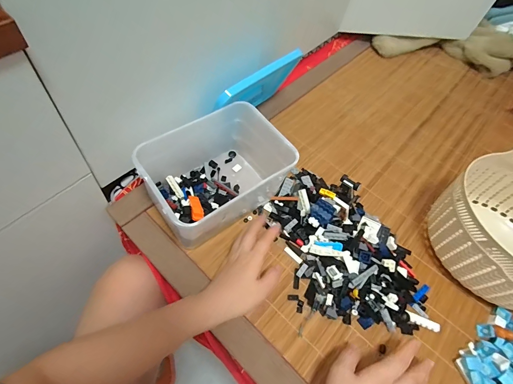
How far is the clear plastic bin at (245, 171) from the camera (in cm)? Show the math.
Opposite edges: (154, 205), (276, 128)
Physical size ~ 23.3 cm
Apparent size = sqrt((276 - 154)**2 + (205 - 128)**2) = 144 px
Focal length ~ 290 px
Distance from the camera = focal length * physical size / apparent size = 290 * 23.3 / 144 = 46.9 cm
